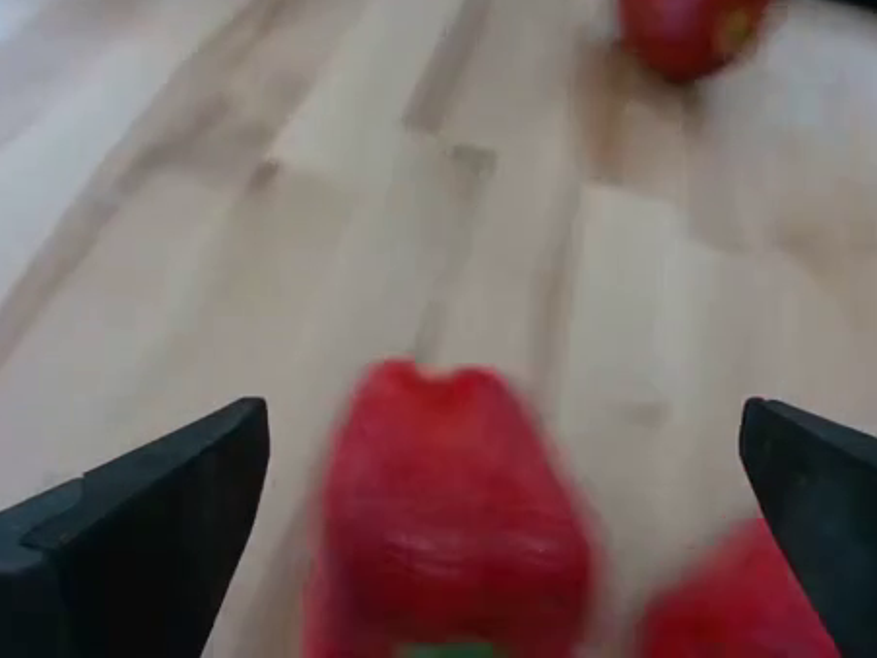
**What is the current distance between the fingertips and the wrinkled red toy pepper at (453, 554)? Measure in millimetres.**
27 millimetres in a straight line.

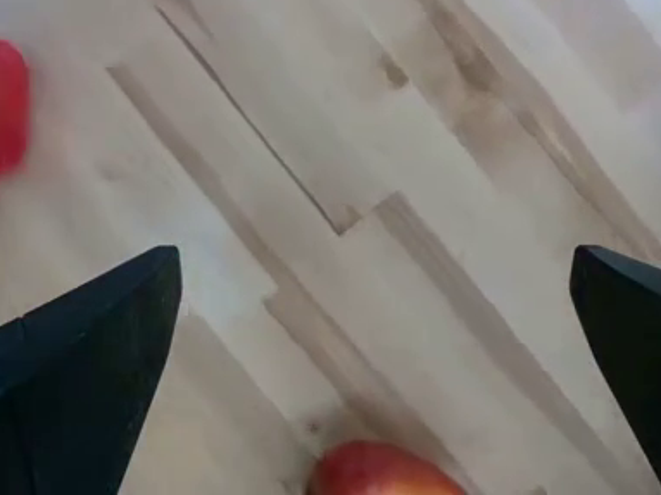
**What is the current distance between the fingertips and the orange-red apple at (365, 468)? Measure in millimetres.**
205 millimetres in a straight line.

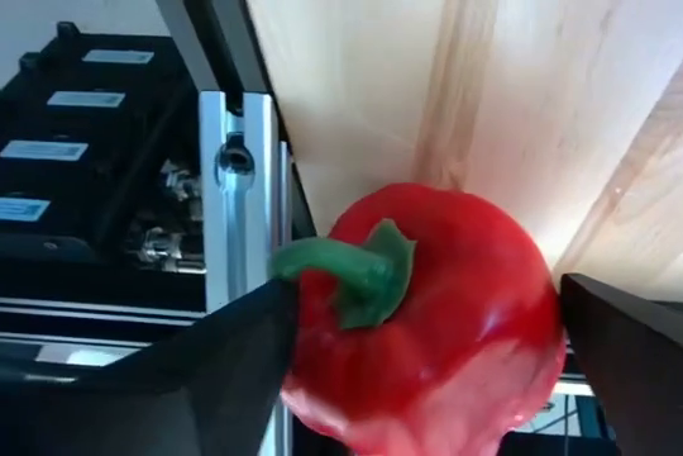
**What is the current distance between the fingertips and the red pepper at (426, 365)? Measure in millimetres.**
31 millimetres in a straight line.

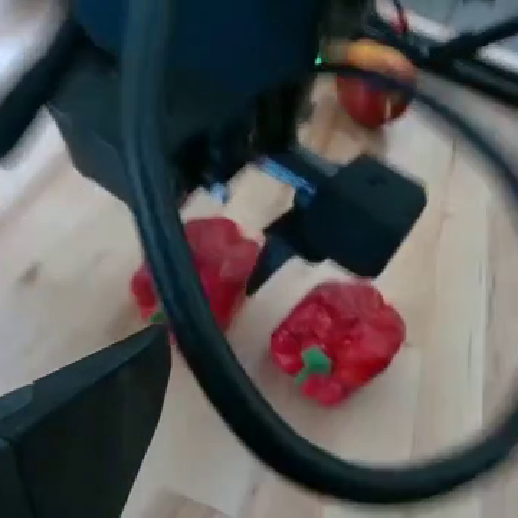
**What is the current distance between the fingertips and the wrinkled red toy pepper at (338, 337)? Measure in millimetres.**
148 millimetres in a straight line.

